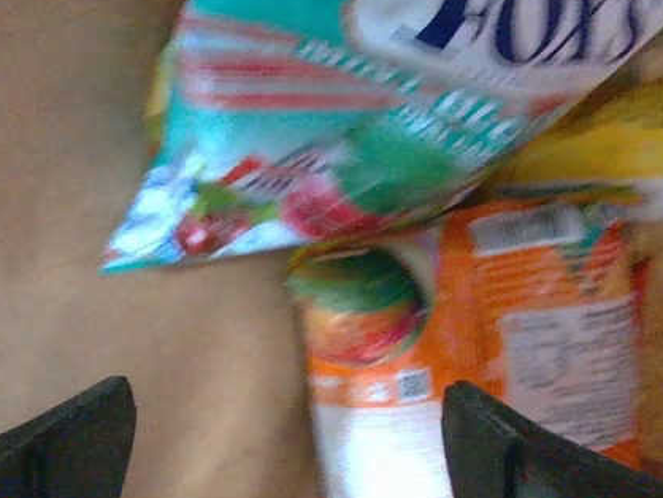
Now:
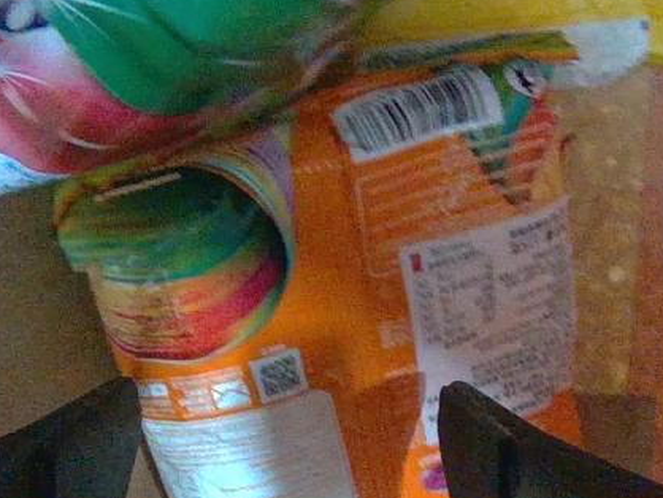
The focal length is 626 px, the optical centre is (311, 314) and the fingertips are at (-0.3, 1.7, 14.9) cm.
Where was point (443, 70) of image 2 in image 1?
[548, 203]
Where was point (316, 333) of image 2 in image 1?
[440, 361]
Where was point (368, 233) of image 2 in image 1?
[483, 302]
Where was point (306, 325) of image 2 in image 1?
[434, 355]
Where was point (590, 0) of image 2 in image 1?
out of view
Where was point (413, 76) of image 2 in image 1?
[526, 206]
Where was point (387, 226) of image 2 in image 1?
[496, 298]
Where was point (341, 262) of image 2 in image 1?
[463, 317]
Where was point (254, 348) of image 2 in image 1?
[398, 364]
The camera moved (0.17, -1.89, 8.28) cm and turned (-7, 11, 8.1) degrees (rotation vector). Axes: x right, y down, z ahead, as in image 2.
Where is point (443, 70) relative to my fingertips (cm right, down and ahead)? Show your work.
Match in image 1: (548, 203)
Lens distortion: small
Without the rotation = (548, 203) rotated by (7, -11, -8.1) degrees = (401, 106)
Parallax in x = 401 - 443 = -42 px
Pixels from centre = 401 - 311 = 90 px
Depth = (focal length · move right - pixels from centre · move ahead) / parallax = (626 · 0.17 - 90 · 8.28) / (-42) = (106.42 - 745.2) / (-42) = -638.78 / (-42) = 15.2 cm
Right of the camera = (x - centre x) · depth / focal length = (443 - 311) · 15.2 / 626 = 3.2 cm
Down from the camera = (y - centre y) · depth / focal length = (70 - 314) · 15.2 / 626 = -5.9 cm
From the fingertips = (right, down, depth) - fingertips = (3.2, -5.9, 15.2) - (-0.3, 1.7, 14.9) = (3.5, -7.6, 0.3) cm
Between the fingers? no
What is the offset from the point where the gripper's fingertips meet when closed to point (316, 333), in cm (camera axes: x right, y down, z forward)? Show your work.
Match in image 1: (440, 361)
Lens distortion: small
Without the rotation = (440, 361) rotated by (7, -11, -8.1) degrees = (318, 274)
Parallax in y = 274 - 333 = -59 px
Pixels from centre = 274 - 314 = -40 px
Depth = (focal length · move down - pixels from centre · move ahead) / parallax = (626 · (-1.89) - (-40) · 8.28) / (-59) = (-1183.14 - (-331.2)) / (-59) = -851.94 / (-59) = 14.4 cm
Right of the camera = (x - centre x) · depth / focal length = (316 - 311) · 14.4 / 626 = 0.1 cm
Down from the camera = (y - centre y) · depth / focal length = (333 - 314) · 14.4 / 626 = 0.4 cm
From the fingertips = (right, down, depth) - fingertips = (0.1, 0.4, 14.4) - (-0.3, 1.7, 14.9) = (0.4, -1.3, -0.5) cm
Between the fingers? maybe
